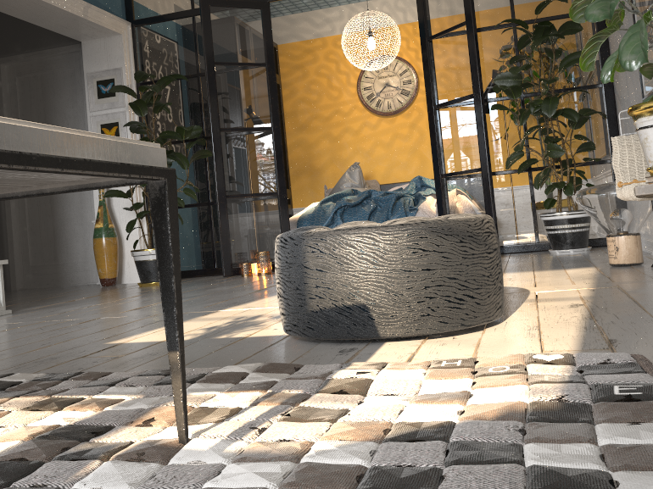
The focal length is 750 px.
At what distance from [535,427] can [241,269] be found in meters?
4.96

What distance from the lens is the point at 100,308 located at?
166 inches

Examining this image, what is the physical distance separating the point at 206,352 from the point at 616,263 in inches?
97.9

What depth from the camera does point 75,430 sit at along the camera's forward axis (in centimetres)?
137

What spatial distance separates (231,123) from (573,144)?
8.90 feet

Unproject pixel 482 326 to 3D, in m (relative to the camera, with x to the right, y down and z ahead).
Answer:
(0.48, 0.25, 2.36)

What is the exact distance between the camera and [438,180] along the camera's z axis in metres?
6.03

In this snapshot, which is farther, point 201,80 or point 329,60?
point 329,60

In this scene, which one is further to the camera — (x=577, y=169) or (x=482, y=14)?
(x=482, y=14)

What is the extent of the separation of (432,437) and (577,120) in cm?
451

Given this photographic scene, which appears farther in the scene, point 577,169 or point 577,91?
point 577,91

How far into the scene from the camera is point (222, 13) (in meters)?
6.12

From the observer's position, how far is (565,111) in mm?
5291

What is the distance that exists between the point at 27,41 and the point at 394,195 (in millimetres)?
3855

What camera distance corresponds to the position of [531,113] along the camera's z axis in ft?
17.4

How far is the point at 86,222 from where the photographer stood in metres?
7.14

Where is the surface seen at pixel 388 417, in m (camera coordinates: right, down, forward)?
(0.10, 0.29, 1.28)

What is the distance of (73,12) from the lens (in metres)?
5.82

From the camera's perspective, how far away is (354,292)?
7.06 ft

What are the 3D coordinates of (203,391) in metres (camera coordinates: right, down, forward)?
(-0.26, 0.31, 1.62)

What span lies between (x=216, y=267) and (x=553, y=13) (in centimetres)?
346

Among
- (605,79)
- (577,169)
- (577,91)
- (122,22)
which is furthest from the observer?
(122,22)

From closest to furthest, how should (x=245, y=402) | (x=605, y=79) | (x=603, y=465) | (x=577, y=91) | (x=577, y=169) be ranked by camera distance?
(x=603, y=465) → (x=245, y=402) → (x=605, y=79) → (x=577, y=169) → (x=577, y=91)
